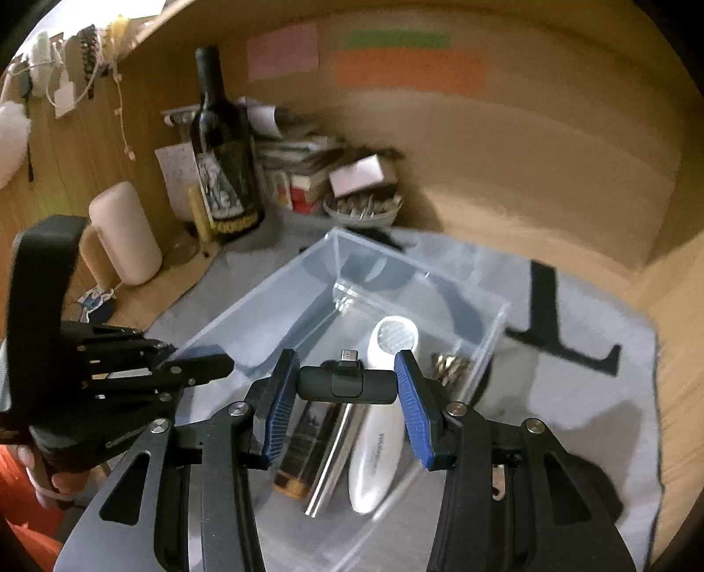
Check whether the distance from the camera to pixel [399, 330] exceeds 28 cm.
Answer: No
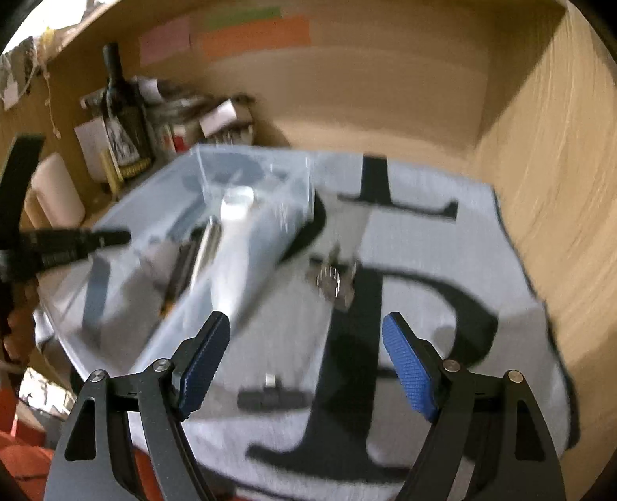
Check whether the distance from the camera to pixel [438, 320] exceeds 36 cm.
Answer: No
